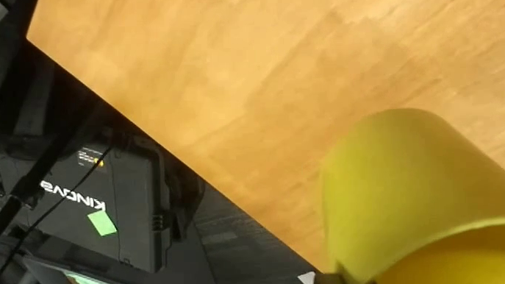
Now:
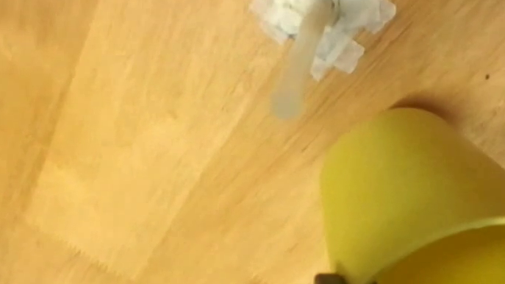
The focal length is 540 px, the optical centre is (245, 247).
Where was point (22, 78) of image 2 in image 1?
out of view
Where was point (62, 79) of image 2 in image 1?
out of view
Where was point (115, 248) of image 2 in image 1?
out of view
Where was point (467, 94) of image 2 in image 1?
out of view
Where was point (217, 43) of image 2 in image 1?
out of view
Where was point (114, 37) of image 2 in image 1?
out of view
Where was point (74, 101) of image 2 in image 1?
out of view
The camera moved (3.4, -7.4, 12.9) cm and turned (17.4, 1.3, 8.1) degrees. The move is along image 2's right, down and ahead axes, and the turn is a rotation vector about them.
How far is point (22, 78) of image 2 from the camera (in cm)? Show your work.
Match in image 1: out of view, so can't triangulate
Depth ≈ 26.7 cm
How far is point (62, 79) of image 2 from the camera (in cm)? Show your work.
Match in image 1: out of view, so can't triangulate
Depth ≈ 26.0 cm
